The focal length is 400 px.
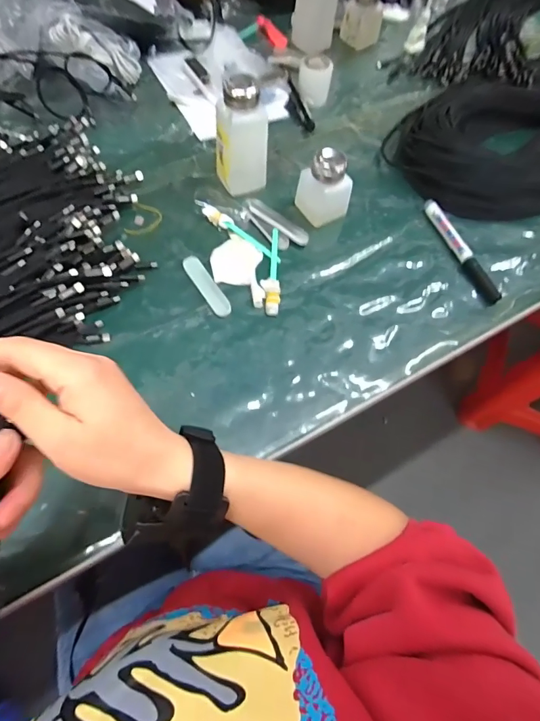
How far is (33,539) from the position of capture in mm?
339

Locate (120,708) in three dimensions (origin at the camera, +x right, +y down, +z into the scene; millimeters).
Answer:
(-84, 195, 224)

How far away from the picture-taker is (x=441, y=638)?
0.711 ft

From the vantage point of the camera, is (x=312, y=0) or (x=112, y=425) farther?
(x=312, y=0)

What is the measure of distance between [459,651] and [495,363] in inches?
44.91

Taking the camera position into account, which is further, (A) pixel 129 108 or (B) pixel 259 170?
(A) pixel 129 108

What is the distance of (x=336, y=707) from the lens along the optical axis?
0.19 metres

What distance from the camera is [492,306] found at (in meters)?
0.48

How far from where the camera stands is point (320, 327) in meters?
0.45

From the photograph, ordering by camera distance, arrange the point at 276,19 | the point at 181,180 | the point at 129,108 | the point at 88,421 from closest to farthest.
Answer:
1. the point at 88,421
2. the point at 181,180
3. the point at 129,108
4. the point at 276,19

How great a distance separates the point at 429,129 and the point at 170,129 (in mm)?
382

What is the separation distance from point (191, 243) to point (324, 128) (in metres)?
0.31

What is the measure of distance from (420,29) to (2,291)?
22.20 inches

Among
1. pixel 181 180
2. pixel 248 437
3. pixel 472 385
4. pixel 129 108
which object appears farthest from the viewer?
pixel 472 385

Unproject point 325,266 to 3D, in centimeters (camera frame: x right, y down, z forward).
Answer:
(6.8, -11.6, 49.1)

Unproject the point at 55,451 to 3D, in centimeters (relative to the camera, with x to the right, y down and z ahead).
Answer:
(-11.0, 4.7, 20.5)

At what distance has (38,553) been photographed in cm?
34.4

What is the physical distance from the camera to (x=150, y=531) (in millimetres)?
266

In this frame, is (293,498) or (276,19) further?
(276,19)

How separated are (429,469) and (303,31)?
1110 millimetres

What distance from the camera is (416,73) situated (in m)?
0.70

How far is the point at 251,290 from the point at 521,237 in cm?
39.3

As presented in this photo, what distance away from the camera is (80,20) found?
1.923ft
